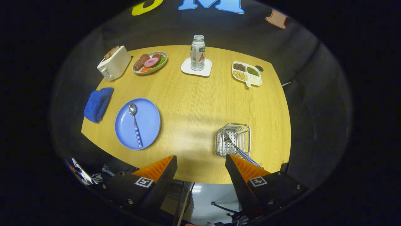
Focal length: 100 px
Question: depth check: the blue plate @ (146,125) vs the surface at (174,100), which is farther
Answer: It's the surface at (174,100).

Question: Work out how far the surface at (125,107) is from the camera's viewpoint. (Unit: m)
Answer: That's 0.31 meters.

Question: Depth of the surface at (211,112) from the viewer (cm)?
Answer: Roughly 36 centimeters from the viewpoint.

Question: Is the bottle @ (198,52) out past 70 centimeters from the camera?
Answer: Nope.

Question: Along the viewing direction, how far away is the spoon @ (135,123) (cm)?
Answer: The camera is 31 centimeters from the spoon @ (135,123).

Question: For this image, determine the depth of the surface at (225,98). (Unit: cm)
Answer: Estimated at 39 centimeters.

